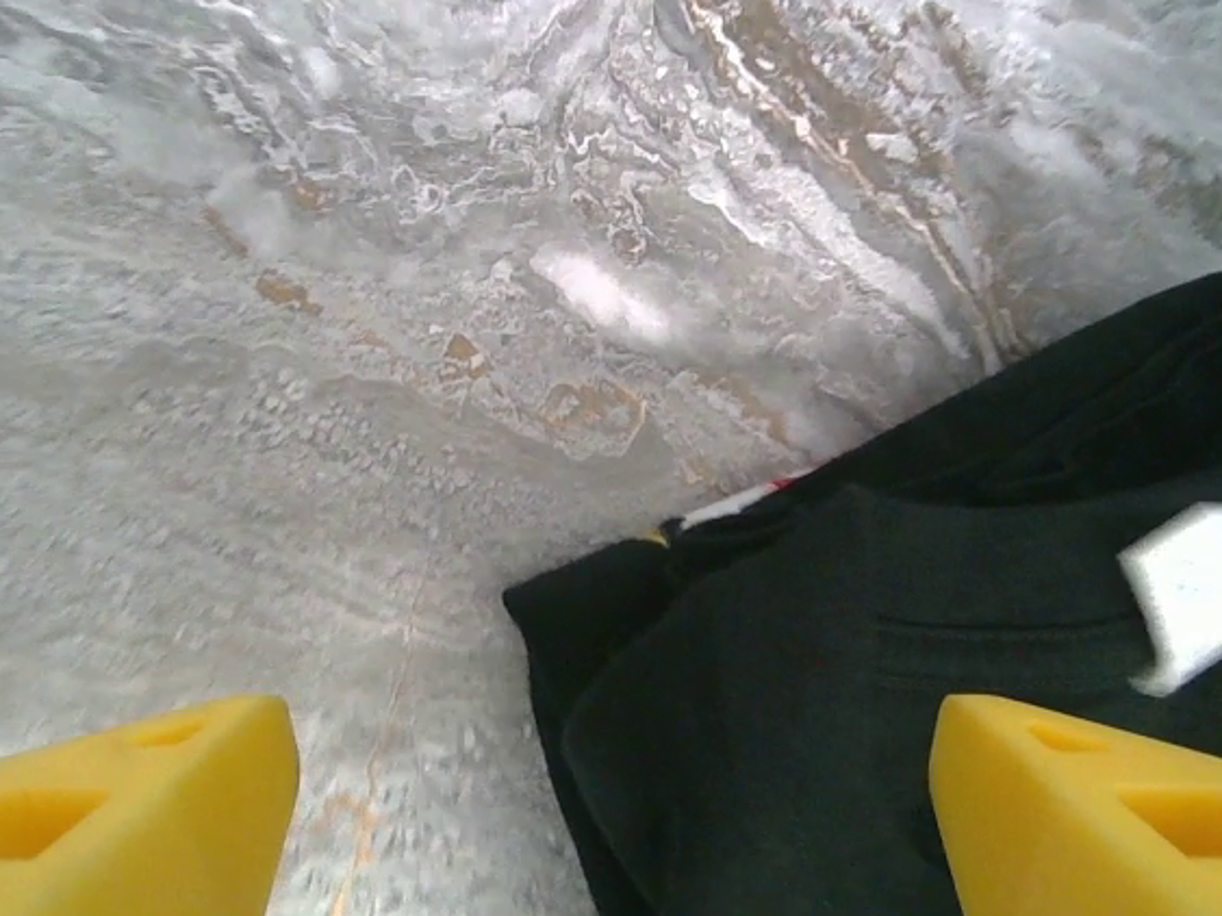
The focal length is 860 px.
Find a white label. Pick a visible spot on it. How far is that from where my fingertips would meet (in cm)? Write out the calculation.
Where the fingertips would meet: at (613, 744), depth ~ 9.3 cm
White label: at (1194, 574), depth ~ 14.0 cm
Forward = object depth - fingertip depth = 14.0 - 9.3 = 4.7 cm
Right of the fingertips ~ 9.7 cm
Down from the fingertips ~ -1.0 cm
Distance = sqrt(forward**2 + right**2 + down**2) = sqrt(4.7**2 + 9.7**2 + (-1.0)**2) = 10.8 cm
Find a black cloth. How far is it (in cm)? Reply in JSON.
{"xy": [767, 721], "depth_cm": 13.0}
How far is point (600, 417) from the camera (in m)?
0.175
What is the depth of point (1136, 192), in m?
0.258
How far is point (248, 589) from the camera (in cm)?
14.3
